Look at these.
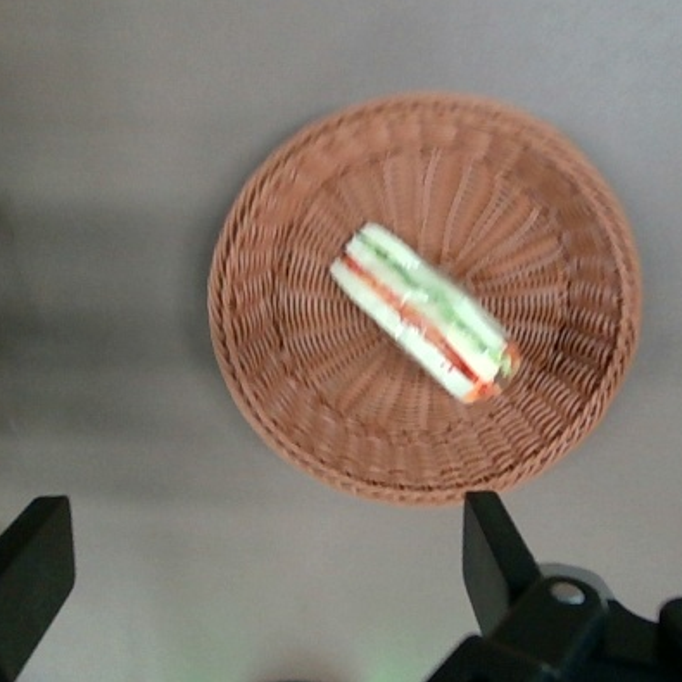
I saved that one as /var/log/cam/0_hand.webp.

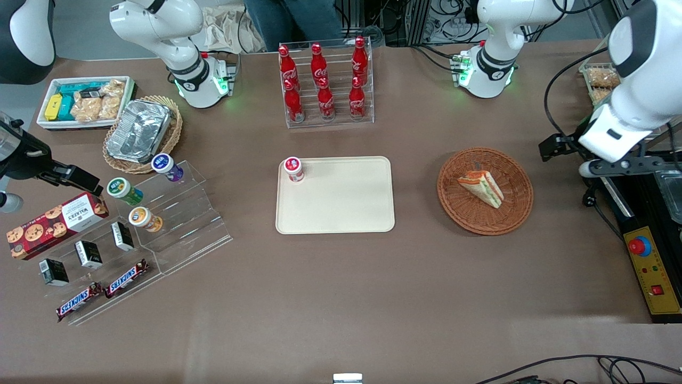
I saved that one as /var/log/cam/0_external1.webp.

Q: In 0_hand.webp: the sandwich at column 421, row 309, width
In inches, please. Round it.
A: Around 2 inches
